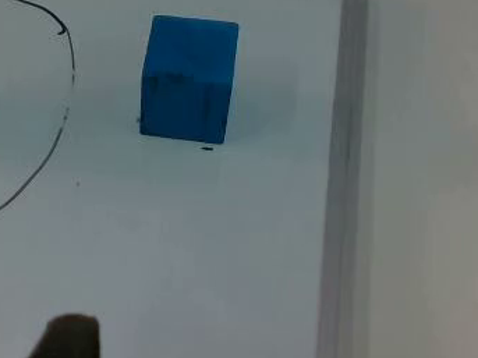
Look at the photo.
- To set a cup at the far left of the pair in the image, next to which object should it go, the blue cube near (191, 52) or the drawn circle?
= the drawn circle
- Poking the drawn circle so it moves toward the image's vertical centre line: right or left side?
= left
